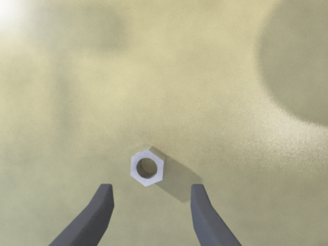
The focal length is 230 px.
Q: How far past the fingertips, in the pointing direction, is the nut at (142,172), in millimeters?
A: 36 millimeters.
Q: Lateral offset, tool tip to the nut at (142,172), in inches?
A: Left: 0.4 inches.
